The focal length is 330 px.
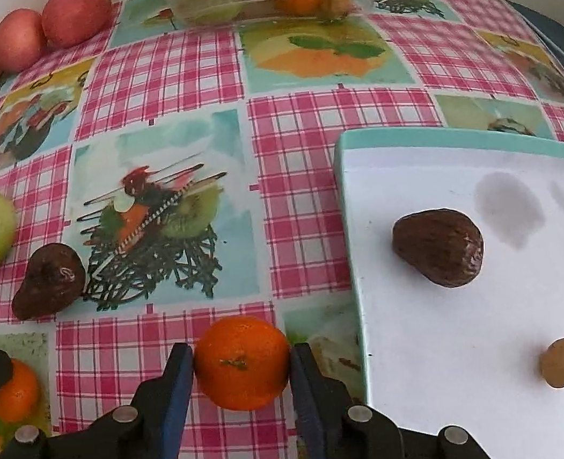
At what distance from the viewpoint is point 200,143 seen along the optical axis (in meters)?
0.19

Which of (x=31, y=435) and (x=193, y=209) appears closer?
(x=31, y=435)

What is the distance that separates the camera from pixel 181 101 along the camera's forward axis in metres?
0.20

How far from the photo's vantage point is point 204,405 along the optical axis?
0.434ft

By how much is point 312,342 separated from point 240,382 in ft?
0.16

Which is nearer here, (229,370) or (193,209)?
(229,370)

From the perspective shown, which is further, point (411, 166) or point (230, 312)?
point (411, 166)

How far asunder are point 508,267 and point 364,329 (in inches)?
4.19

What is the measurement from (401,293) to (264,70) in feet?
0.55

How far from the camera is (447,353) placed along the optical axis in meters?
0.14

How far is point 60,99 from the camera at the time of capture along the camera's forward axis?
0.22 meters

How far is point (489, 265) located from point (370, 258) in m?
0.07

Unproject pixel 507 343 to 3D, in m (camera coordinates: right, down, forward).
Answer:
(0.122, 0.054, 0.137)

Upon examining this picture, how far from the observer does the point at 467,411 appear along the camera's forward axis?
12.4cm

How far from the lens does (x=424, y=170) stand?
0.574 ft

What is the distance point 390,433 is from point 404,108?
0.616 feet

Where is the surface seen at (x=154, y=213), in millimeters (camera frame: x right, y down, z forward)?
(-70, -10, 173)

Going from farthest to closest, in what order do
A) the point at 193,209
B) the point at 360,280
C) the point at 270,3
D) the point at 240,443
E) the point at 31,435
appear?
the point at 270,3
the point at 193,209
the point at 360,280
the point at 240,443
the point at 31,435

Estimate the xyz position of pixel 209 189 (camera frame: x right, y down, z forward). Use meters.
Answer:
(-0.040, -0.022, 0.177)

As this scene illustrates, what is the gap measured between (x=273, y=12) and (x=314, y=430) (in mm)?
293

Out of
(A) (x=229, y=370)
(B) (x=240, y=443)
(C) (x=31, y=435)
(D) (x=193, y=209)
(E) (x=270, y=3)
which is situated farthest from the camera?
(E) (x=270, y=3)

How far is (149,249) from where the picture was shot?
16.5 centimetres

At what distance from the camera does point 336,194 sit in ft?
0.57
